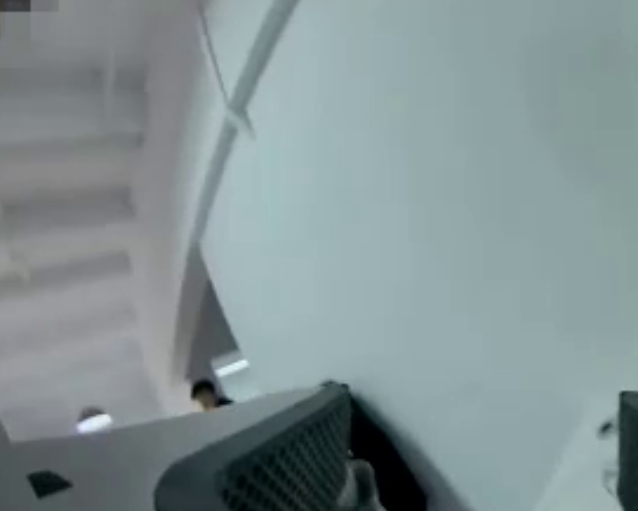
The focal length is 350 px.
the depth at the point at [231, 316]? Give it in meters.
Around 1.928 meters
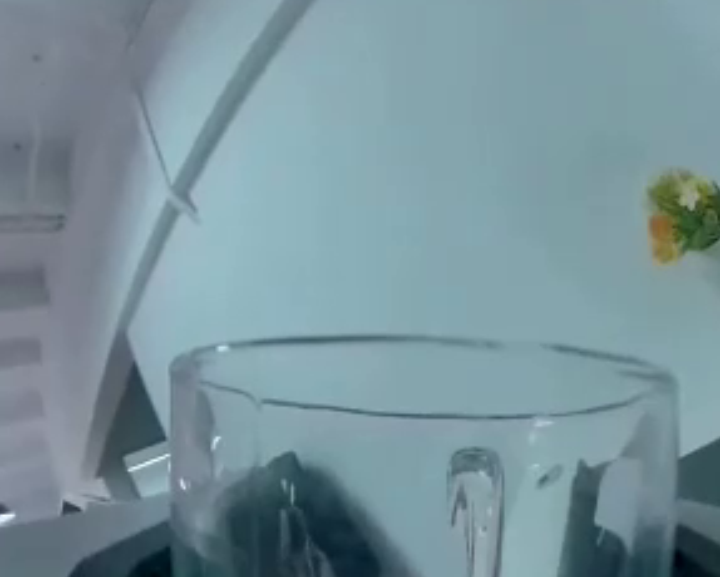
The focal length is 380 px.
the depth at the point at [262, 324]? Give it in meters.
Around 1.135 meters
